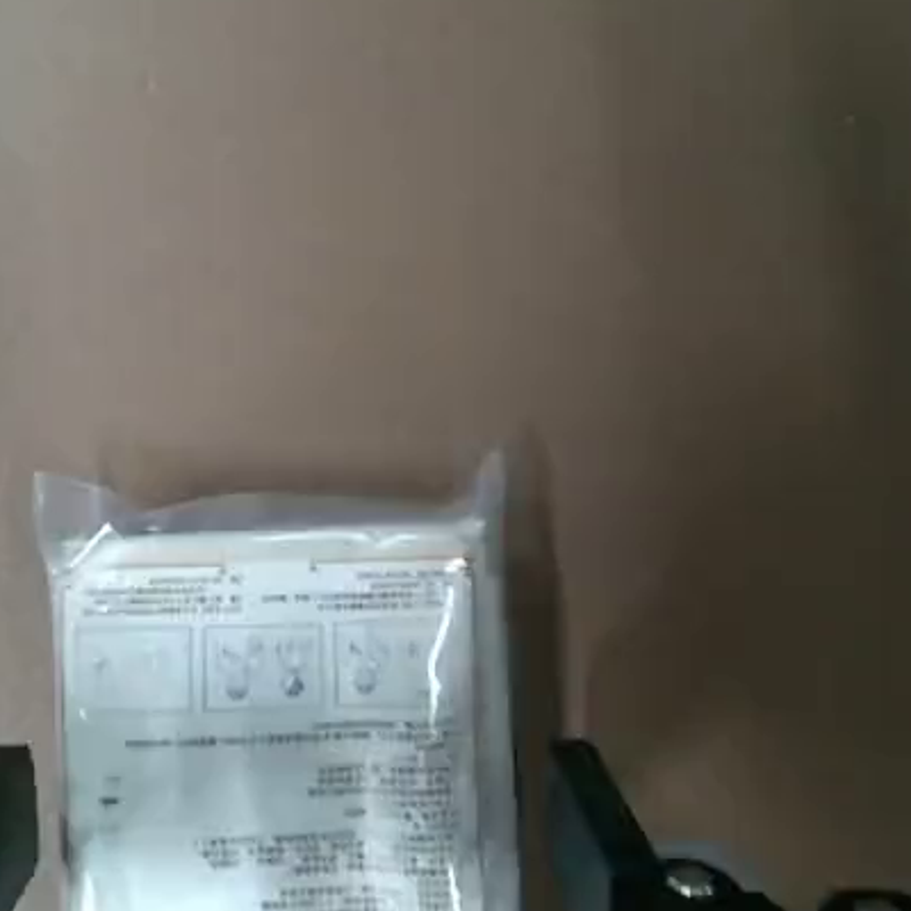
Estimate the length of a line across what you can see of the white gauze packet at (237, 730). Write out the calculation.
Real size ≈ 7.5 cm
Endpoints: (59, 737), (514, 721)
Size in the image = sqrt((514 - 59)^2 + (737 - 721)^2) = 455 px
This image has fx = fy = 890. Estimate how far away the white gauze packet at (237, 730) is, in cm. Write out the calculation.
Depth = focal length * real size / size in the image = 890 * 7.5 / 455 = 14.7 cm
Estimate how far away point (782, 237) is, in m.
0.157
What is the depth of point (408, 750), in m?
0.139
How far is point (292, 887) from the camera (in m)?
0.138
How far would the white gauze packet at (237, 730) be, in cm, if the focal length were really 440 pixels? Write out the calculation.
Depth = focal length * real size / size in the image = 440 * 7.5 / 455 = 7.3 cm
